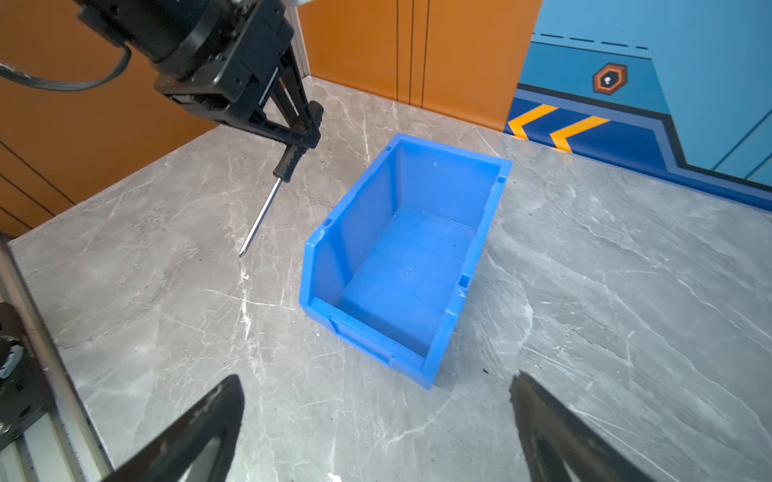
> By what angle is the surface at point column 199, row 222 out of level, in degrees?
0
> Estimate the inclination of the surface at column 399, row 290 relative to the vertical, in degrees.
90
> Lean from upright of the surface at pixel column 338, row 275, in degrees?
1
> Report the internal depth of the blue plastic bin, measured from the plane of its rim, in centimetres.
10.9
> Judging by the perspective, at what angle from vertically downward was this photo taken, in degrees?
39
